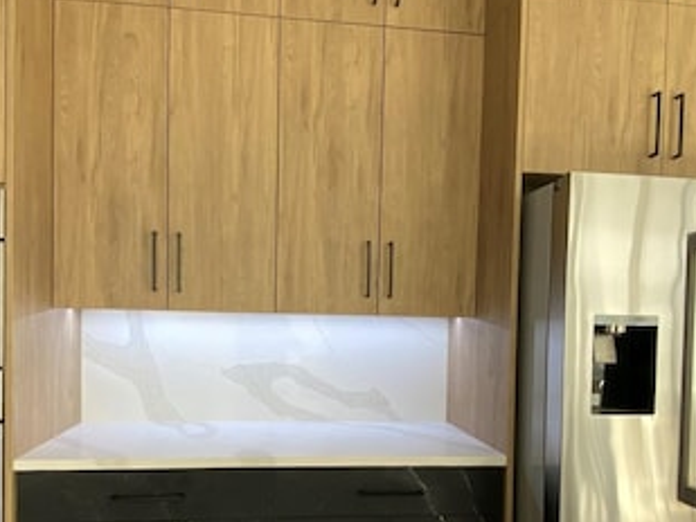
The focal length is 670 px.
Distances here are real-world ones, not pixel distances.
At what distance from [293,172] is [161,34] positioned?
2.04ft

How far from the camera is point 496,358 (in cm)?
222

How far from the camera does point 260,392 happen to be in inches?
104

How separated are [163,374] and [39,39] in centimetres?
123

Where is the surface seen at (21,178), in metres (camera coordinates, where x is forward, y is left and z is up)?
(1.97, 0.94, 0.23)

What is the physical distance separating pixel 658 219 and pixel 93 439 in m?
1.88

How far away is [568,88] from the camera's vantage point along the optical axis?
2.22 metres

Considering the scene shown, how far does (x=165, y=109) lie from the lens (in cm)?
232

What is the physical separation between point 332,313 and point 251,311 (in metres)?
0.29

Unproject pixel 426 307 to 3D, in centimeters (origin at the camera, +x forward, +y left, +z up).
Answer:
(238, -28, -17)

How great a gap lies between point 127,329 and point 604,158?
1.83 metres

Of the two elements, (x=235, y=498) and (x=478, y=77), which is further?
(x=478, y=77)

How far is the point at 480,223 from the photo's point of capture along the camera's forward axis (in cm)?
241

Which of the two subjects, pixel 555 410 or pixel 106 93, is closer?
pixel 555 410

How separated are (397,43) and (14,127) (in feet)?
4.17

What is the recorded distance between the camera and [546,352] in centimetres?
195

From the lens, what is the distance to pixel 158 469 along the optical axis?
6.41 ft

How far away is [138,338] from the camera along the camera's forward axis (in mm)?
2610

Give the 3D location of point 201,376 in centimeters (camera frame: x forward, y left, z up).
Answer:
(262, 58, -47)

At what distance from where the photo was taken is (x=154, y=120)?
2.32 m
